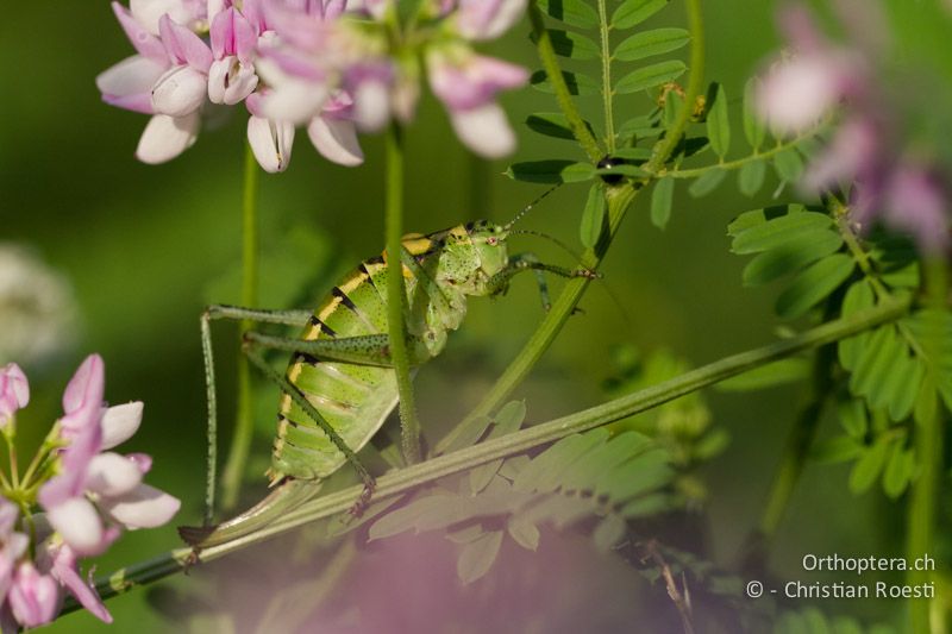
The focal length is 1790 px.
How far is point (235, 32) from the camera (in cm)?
15.1
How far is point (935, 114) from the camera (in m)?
0.118
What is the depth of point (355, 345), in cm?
16.9
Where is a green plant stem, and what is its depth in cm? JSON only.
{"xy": [511, 444], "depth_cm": 15.2}
